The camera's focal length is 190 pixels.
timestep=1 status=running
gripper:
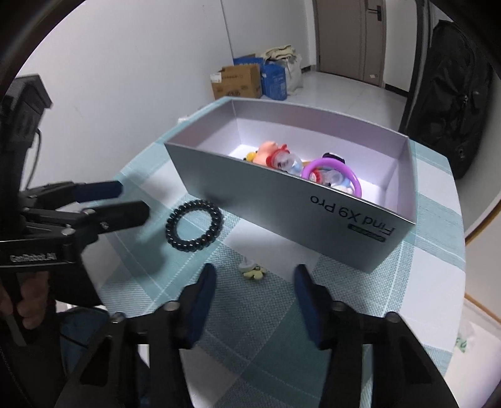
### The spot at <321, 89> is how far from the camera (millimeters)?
1385 mm.

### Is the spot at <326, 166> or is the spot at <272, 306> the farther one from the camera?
The spot at <326, 166>.

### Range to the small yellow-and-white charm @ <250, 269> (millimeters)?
126 mm.

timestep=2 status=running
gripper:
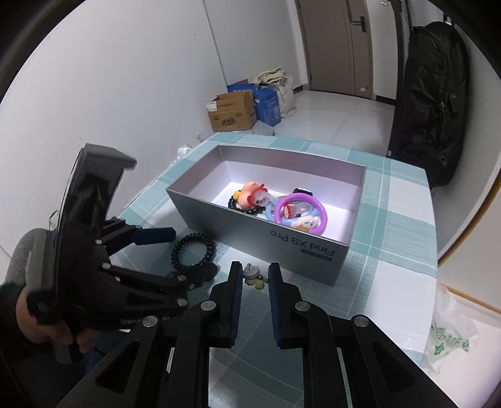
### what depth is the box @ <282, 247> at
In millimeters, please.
146 mm.

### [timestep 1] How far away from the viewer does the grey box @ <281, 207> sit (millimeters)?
118 mm.

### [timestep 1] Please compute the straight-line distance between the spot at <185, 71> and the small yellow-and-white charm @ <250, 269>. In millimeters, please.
1166 mm.

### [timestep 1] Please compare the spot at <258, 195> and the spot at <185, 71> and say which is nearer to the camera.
The spot at <258, 195>.

